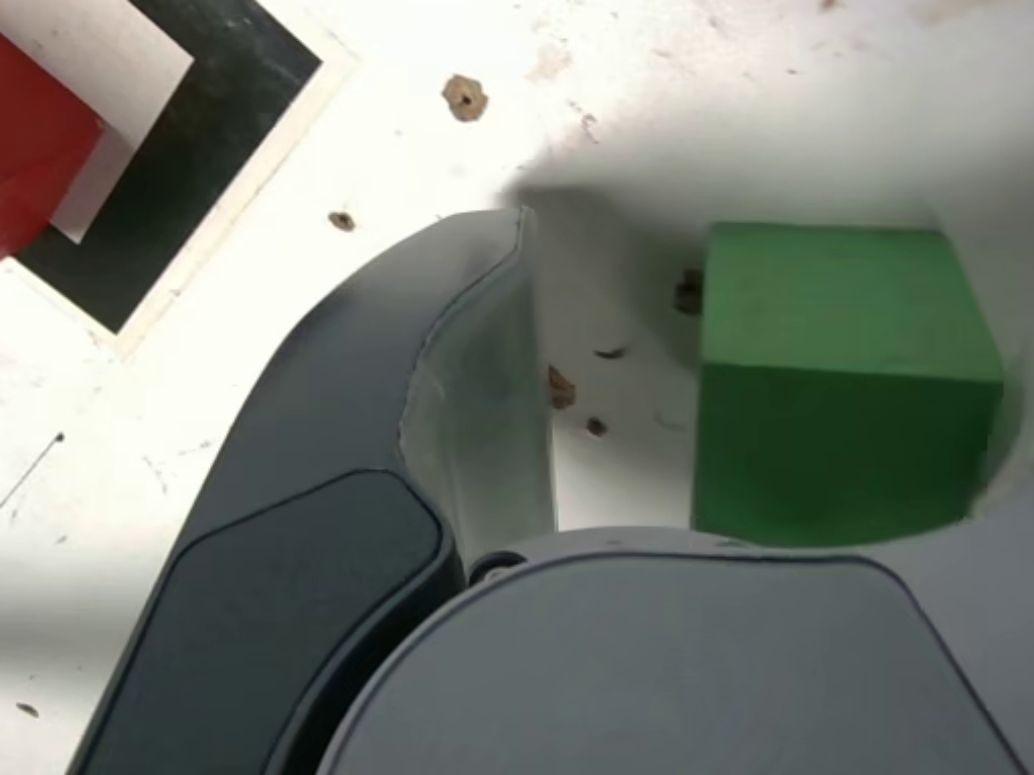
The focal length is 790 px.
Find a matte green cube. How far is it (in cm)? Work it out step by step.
Pixel: (848, 391)
Edges: (701, 382), (1005, 391)
Size in pixels = √((1005 − 701)² + (391 − 382)²) = 304 px
Physical size ≈ 3.9 cm
Depth = focal length × physical size ÷ size in pixels = 790 × 3.9 ÷ 304 = 10.1 cm
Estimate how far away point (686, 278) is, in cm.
14.9
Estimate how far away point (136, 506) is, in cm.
23.2
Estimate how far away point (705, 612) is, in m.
0.06
